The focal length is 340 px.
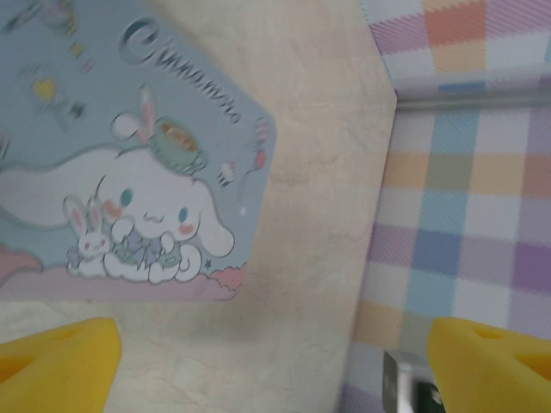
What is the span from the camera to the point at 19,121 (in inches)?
4.45

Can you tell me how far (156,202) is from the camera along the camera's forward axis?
0.16 meters

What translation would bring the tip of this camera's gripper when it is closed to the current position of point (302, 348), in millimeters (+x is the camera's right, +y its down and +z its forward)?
(46, 169, 396)

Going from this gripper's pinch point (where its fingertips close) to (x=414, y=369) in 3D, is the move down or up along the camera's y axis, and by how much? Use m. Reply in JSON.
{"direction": "down", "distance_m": 0.065}

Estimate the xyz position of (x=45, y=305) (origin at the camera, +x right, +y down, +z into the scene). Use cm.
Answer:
(-13.2, 5.7, 19.6)

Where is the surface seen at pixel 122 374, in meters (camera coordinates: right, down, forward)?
(-0.107, 0.121, 0.243)

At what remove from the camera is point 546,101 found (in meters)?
0.65

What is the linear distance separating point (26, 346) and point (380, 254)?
74.2 cm

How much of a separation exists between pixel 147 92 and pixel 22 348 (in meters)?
0.11

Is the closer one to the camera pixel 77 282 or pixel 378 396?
pixel 77 282

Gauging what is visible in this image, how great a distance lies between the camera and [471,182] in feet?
2.29

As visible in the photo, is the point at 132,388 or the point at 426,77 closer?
the point at 132,388

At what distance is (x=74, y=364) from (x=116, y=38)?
123 millimetres

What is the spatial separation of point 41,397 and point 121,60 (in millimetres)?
125

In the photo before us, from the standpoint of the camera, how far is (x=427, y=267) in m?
0.70

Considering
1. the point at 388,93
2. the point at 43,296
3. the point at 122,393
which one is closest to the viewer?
the point at 43,296

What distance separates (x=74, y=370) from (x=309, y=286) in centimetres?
43.0

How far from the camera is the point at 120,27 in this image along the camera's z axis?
0.450 ft

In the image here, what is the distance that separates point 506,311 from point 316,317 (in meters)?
0.37

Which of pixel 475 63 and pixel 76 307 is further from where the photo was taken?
pixel 475 63

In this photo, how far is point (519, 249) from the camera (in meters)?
0.62

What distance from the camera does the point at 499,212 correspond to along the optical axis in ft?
2.16

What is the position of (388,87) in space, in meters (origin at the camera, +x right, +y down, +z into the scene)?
(0.245, -0.249, 0.697)

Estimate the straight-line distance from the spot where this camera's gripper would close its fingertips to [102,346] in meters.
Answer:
0.04

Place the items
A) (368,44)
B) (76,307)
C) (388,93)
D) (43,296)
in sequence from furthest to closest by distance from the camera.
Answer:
(388,93), (368,44), (76,307), (43,296)

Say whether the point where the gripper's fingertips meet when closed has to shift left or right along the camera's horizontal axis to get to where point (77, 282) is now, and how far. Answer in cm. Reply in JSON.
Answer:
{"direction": "left", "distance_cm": 7.9}

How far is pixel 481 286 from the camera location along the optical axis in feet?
2.10
